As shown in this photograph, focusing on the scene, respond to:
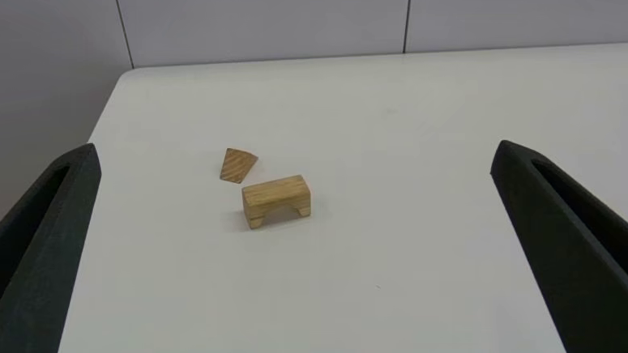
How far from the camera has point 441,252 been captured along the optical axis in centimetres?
46.8

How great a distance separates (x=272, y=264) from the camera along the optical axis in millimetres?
456

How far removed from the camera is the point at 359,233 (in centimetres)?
48.5

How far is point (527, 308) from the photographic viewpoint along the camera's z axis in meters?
0.42

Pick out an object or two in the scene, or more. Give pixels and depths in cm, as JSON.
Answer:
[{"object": "small triangular block", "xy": [237, 164], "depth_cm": 54.5}, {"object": "arched block", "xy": [275, 201], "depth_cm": 47.8}]

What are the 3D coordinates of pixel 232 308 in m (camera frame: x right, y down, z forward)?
(-0.067, 0.107, 0.418)

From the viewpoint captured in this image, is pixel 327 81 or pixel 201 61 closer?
pixel 327 81

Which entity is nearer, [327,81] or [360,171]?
[360,171]

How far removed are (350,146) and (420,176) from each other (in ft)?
0.29

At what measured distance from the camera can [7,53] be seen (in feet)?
2.43

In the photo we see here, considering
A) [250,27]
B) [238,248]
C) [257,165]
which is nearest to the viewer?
[238,248]

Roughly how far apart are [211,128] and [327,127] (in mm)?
139

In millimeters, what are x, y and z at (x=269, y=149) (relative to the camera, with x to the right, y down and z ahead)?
(-52, -30, 588)

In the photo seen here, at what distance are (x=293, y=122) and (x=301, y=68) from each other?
0.14 m

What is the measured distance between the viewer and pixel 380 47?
76.1cm

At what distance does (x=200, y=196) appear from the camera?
0.53 meters

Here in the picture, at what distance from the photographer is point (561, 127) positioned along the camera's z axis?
2.022ft

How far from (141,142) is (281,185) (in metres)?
0.21
